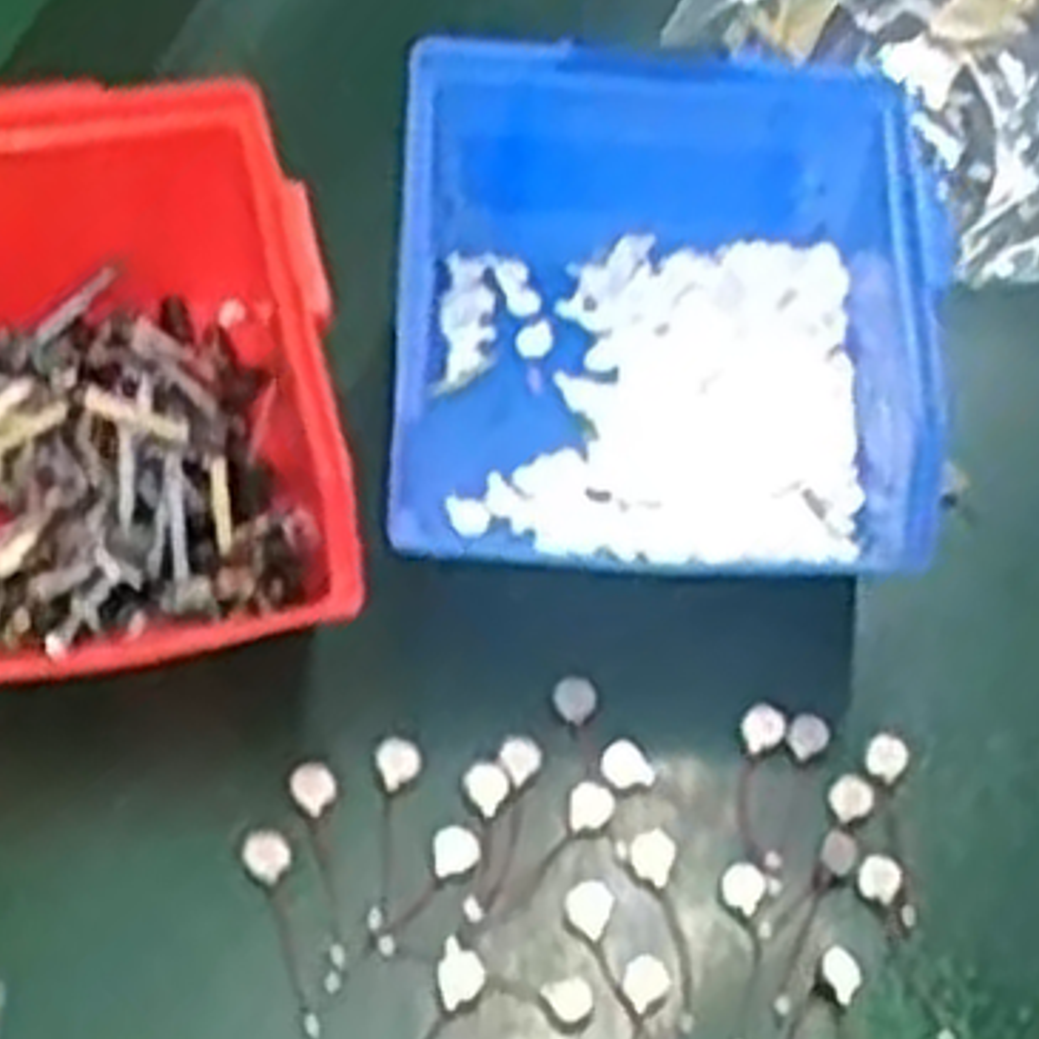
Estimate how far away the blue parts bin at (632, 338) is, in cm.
47.0
